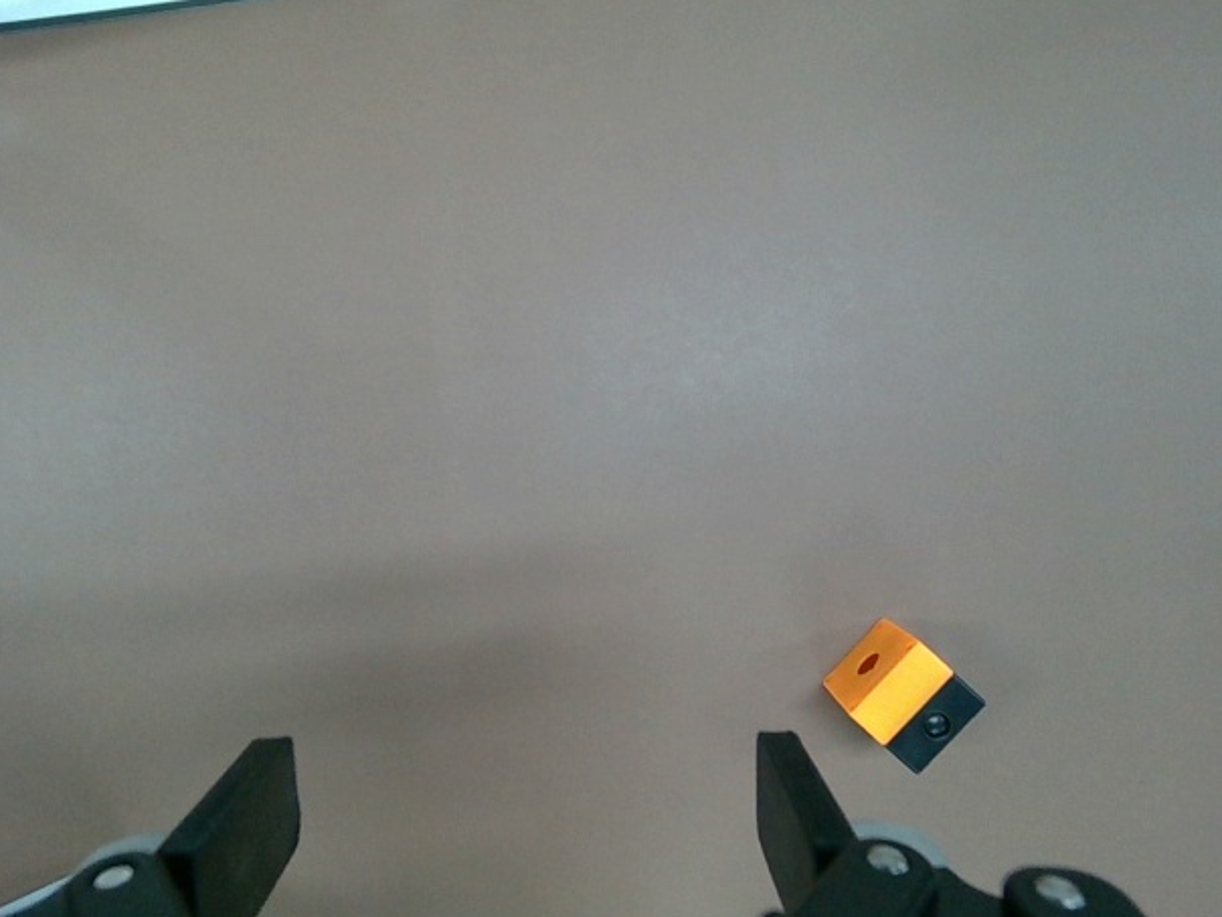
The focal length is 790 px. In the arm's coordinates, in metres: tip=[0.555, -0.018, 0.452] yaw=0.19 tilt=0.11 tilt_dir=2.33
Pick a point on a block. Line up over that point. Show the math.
Block: pixel (891, 683)
Spot straight below the gripper: (596, 526)
Offset right in the image ≈ 0.205 m
Offset up in the image ≈ -0.103 m
Image right, in the arm's axes = (cos(yaw), sin(yaw)) = (cos(0.19), sin(0.19)) = (0.982, 0.189)
Image up, in the arm's axes = (-sin(yaw), cos(yaw)) = (-0.189, 0.982)
Move = offset right × image right + offset up × image up = 0.205 × (0.982, 0.189) + (-0.103) × (-0.189, 0.982) = (0.221, -0.062) m
Target = tip + move = (0.555, -0.018) + (0.221, -0.062) = (0.776, -0.080) m
Distance to move = √(0.221² + (-0.062)²) = 0.230 m
Lined up before the move (within 0.02 m)? 0.230 ≥ 0.02, so no
